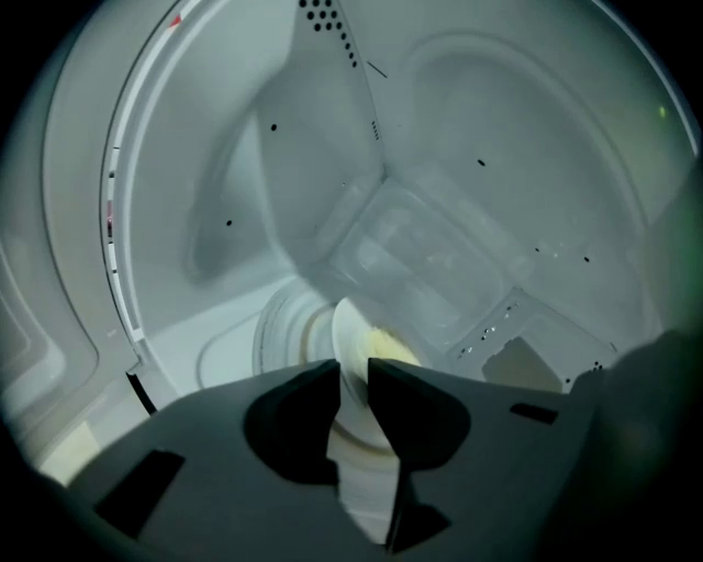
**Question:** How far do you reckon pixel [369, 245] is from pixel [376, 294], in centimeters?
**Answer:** 8.0 centimeters.

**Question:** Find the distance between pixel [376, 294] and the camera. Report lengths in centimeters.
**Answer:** 26.6 centimeters.

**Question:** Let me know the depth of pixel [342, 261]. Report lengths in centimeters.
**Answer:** 26.1 centimeters.

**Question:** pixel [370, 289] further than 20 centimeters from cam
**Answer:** Yep.

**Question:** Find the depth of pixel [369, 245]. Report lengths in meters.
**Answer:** 0.250 meters.

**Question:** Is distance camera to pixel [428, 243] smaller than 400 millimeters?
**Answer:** Yep.

